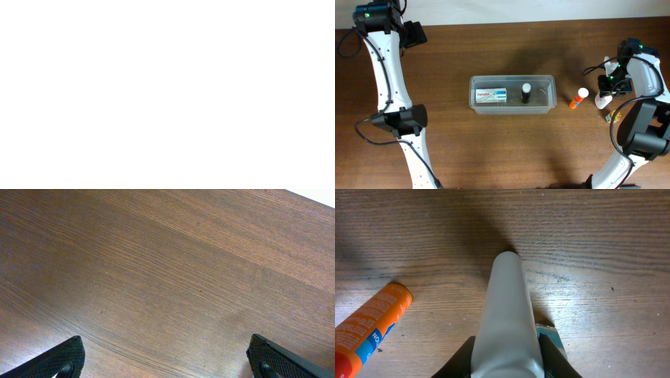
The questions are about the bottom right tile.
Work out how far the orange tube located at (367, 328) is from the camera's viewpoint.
Approx. 0.114 m
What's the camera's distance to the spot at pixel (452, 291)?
Approx. 0.162 m
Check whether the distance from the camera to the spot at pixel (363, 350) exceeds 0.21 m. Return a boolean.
False
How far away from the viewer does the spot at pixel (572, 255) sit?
Approx. 0.146 m
